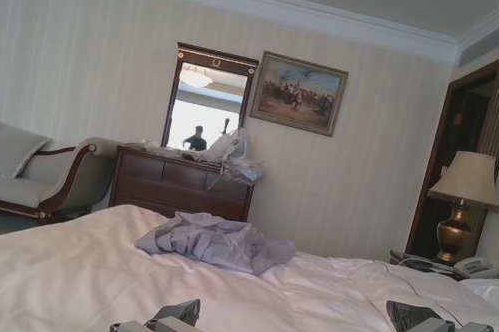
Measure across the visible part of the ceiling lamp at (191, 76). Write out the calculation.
Actual size ≈ 27.0 cm
Edge pixels: (181, 72), (209, 84)
Size in the image = √((209 − 181)² + (84 − 72)²) = 30 px
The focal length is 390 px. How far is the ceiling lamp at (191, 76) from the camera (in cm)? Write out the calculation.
Depth = focal length × actual size / size in the image = 390 × 27.0 / 30 = 351.0 cm
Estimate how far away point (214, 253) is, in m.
1.24
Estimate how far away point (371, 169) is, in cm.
372.1
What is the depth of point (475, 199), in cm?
229.8
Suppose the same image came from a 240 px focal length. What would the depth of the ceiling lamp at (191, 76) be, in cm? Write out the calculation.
Depth = focal length × actual size / size in the image = 240 × 27.0 / 30 = 216.0 cm
